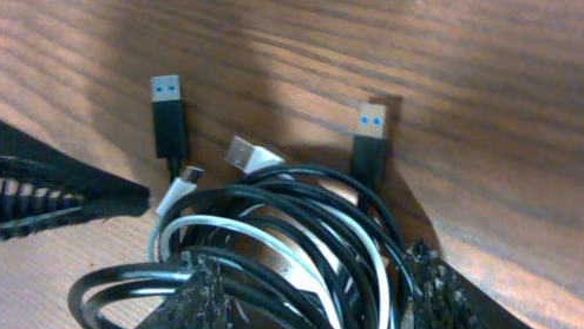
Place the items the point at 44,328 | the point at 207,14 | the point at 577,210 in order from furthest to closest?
the point at 44,328
the point at 207,14
the point at 577,210

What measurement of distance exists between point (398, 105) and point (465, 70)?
2.8cm

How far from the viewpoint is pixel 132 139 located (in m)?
0.201

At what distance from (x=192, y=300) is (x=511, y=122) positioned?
0.394ft

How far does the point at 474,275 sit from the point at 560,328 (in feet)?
0.103

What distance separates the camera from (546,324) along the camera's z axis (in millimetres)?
129

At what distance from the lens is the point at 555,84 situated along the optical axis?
12.8 cm

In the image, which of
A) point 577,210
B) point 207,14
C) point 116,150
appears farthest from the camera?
point 116,150

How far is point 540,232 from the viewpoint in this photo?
0.130 m

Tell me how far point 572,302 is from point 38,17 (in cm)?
29.9

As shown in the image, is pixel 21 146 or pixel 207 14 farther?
pixel 207 14

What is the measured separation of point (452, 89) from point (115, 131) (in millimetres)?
167

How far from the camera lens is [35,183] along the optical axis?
142 millimetres

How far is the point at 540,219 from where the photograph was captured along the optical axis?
0.130 meters

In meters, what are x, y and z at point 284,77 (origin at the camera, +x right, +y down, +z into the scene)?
(-0.003, -0.038, 0.167)

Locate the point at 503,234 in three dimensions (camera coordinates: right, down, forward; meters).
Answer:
(0.076, 0.025, 0.135)

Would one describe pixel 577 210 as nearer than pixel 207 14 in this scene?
Yes

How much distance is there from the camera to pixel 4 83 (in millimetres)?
241

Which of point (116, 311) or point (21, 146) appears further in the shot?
point (116, 311)

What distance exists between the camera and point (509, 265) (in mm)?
134

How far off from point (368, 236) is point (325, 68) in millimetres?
72

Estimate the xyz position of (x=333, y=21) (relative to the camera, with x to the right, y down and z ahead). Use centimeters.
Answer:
(1.8, -6.0, 15.9)

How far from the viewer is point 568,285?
0.416ft
